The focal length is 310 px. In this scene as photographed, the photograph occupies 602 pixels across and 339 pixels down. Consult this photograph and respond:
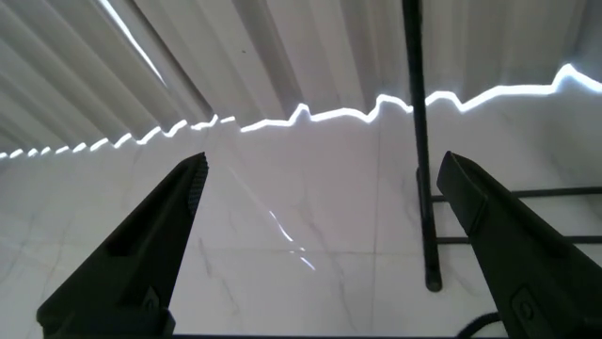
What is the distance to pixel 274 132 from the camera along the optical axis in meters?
1.34

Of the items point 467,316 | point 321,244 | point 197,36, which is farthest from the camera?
point 197,36

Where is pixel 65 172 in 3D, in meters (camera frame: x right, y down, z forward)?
(-1.314, 0.010, 1.712)

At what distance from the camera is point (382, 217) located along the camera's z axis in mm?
952

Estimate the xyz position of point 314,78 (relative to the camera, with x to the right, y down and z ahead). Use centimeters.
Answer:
(6.5, -36.5, 121.0)

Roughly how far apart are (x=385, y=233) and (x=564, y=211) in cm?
46.9

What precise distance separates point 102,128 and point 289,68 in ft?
3.94

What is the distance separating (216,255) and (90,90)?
113.0cm

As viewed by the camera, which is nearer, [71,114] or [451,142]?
[451,142]

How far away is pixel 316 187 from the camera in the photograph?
1.10 metres

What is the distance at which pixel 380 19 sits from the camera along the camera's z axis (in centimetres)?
102.6

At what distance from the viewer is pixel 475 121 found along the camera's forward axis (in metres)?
1.05

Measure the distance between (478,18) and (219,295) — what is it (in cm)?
117.3

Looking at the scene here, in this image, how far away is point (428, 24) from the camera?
3.222 ft

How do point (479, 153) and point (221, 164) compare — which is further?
point (221, 164)

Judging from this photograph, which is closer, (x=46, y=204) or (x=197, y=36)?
(x=197, y=36)

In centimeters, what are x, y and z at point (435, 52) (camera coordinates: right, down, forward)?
(47.9, -41.5, 106.3)

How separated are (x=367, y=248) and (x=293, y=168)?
43.1 centimetres

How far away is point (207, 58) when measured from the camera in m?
1.24

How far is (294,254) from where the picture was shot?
3.179 feet

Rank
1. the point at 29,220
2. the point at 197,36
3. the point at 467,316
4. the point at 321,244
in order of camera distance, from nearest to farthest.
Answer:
the point at 467,316 → the point at 321,244 → the point at 197,36 → the point at 29,220

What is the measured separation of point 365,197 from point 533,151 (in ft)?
1.73

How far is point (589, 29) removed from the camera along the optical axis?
2.986 feet
